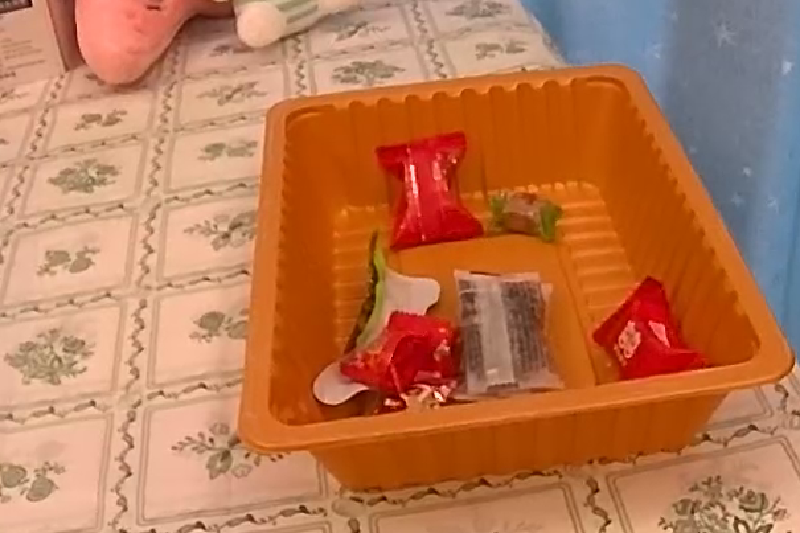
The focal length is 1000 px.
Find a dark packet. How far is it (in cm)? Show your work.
Location: (504, 323)
Endpoints: (460, 335), (547, 328)
Size in the image = √((547 - 460)² + (335 - 328)²) = 87 px
True size ≈ 4.1 cm
Depth = focal length × true size / size in the image = 1000 × 4.1 / 87 = 47.1 cm
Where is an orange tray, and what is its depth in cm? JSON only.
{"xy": [671, 179], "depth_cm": 47.8}
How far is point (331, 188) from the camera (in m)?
0.583
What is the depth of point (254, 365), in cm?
40.2
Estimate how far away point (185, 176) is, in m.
0.639
